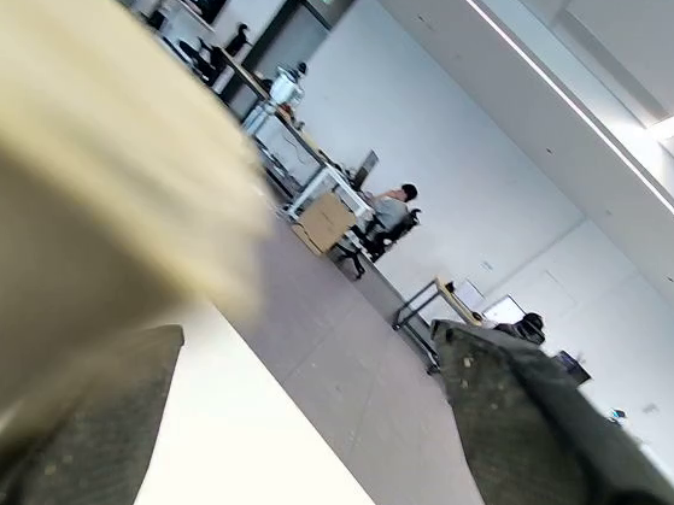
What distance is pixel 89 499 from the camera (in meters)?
0.06

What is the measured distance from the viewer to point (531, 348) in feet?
0.24

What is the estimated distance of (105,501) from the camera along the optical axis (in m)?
0.06

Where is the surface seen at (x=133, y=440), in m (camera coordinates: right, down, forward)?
(-0.042, 0.039, 0.070)

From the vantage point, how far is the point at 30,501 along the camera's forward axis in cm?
4.4

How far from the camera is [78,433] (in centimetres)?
5.5

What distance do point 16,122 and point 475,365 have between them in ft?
0.37

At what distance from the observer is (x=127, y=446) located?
68 millimetres

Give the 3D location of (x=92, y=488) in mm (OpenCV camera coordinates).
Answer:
(-42, 40, 56)

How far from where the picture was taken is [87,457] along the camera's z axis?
0.06 meters

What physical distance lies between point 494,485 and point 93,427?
0.248 feet

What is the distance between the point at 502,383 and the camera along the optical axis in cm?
6.8

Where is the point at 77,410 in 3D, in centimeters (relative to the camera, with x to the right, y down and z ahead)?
(-4.2, 2.6, 5.5)

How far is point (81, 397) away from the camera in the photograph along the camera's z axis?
0.06 m
